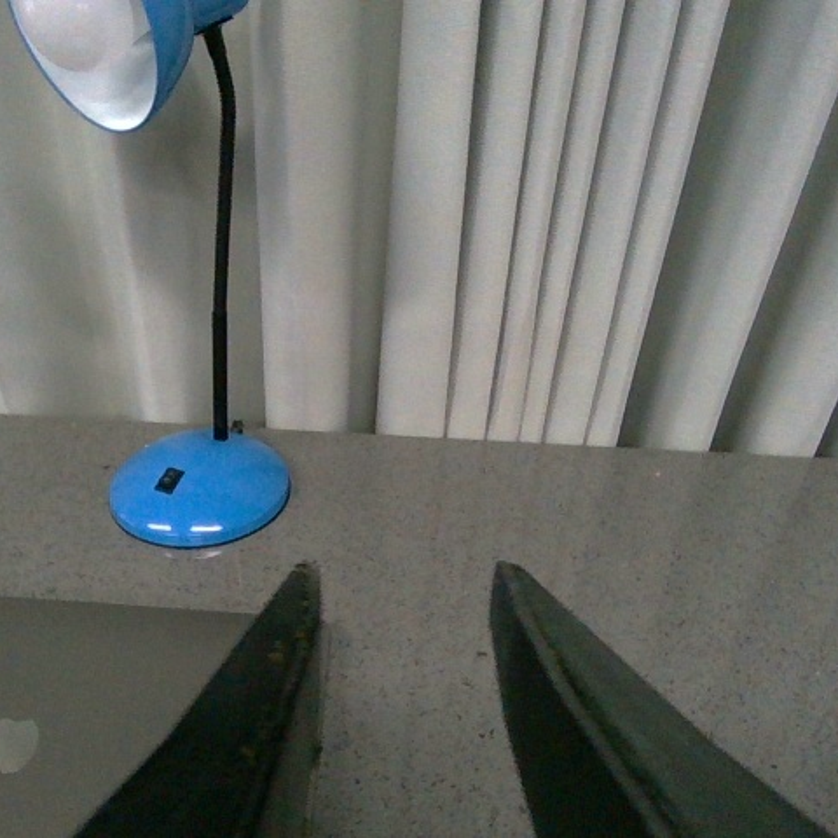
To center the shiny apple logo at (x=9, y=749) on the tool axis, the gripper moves 0.173 m to the left and 0.246 m down.
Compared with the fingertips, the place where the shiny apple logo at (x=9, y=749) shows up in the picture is lower.
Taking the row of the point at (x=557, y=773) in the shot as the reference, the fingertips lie above it.
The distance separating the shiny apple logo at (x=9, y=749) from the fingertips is 0.333 m.
